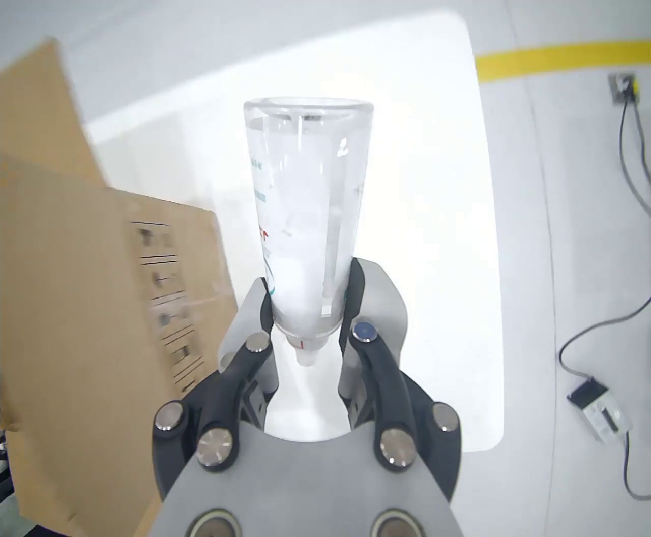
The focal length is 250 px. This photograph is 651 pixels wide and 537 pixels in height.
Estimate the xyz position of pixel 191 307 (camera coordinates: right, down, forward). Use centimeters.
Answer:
(-13.8, 4.5, 26.9)

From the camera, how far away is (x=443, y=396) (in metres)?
0.344

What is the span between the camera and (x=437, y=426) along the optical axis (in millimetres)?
70

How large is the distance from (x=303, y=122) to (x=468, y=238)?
1.031 ft

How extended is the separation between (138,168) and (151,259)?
0.795 ft

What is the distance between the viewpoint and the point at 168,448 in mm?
66

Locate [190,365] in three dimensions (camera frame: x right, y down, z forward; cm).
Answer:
(-12.9, 10.1, 25.0)

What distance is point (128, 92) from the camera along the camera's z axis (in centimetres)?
35.2

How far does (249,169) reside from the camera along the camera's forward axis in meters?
0.342

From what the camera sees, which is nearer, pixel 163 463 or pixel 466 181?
pixel 163 463

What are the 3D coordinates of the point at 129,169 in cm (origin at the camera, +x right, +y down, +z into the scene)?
(-29.2, -15.2, 36.9)

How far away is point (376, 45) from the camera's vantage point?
29.4 centimetres

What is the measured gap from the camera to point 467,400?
0.339 metres

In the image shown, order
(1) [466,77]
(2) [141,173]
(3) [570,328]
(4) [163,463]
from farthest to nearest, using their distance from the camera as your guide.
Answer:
(3) [570,328] → (2) [141,173] → (1) [466,77] → (4) [163,463]

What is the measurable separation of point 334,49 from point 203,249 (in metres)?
0.311

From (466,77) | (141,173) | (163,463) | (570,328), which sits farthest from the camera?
(570,328)

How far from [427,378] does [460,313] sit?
0.339 ft

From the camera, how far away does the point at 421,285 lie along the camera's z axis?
32.9 centimetres

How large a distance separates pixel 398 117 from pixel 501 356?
1.138 ft

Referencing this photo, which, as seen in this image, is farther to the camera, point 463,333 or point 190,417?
point 463,333

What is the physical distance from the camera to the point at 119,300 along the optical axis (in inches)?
6.99

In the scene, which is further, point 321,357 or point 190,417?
point 321,357

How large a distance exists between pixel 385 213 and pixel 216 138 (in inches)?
10.21
